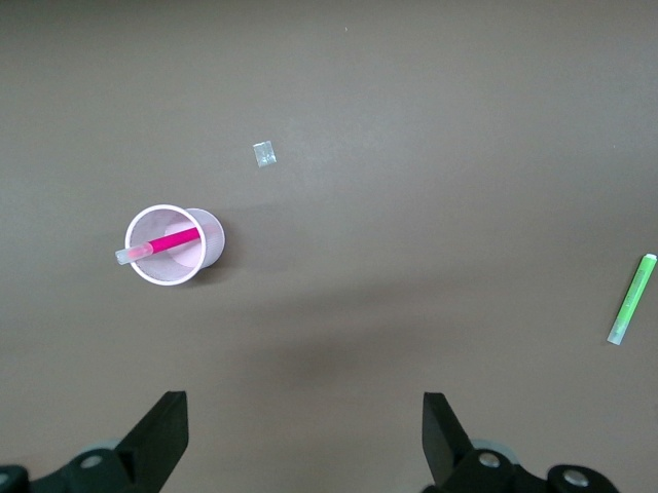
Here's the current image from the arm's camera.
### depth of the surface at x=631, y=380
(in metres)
0.558 metres or so.

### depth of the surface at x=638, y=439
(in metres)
0.568 metres or so.

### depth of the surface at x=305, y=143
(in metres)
0.519 metres or so.

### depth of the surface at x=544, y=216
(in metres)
0.531 metres or so.

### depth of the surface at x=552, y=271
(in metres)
0.540 metres or so.

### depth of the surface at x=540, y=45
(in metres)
0.505 metres or so.

